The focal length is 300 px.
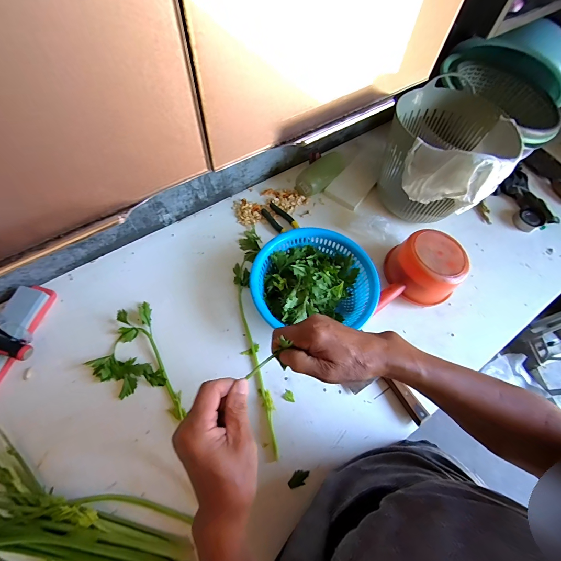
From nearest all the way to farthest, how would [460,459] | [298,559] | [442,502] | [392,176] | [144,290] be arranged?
[442,502], [298,559], [460,459], [144,290], [392,176]

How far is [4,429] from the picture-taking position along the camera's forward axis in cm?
52.4

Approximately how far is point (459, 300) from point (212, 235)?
0.617 meters

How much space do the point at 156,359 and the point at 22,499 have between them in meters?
0.281

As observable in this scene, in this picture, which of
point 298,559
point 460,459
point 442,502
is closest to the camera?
point 442,502

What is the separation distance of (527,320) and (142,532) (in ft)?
2.905

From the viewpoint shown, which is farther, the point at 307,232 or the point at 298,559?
the point at 307,232

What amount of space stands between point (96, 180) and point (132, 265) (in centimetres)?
24.3

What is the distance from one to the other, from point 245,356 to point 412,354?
0.354 metres

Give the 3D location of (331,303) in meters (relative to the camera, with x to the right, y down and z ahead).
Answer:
(0.111, 0.050, 0.653)

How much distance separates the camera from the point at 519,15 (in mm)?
473

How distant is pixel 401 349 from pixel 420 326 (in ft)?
1.206

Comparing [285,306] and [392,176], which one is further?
[392,176]

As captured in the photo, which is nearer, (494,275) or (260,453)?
(260,453)

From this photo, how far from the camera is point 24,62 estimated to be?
0.561 metres

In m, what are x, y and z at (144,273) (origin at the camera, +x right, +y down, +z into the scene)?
(-0.317, -0.016, 0.692)

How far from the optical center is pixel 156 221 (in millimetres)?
723

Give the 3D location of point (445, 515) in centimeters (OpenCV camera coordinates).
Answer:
(15.3, 21.8, 27.6)

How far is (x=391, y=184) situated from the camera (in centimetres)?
75.7

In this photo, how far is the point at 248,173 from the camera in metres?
0.791

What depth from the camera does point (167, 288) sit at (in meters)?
0.678

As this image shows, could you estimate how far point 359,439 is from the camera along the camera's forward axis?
567mm

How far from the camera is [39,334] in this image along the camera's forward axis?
613mm
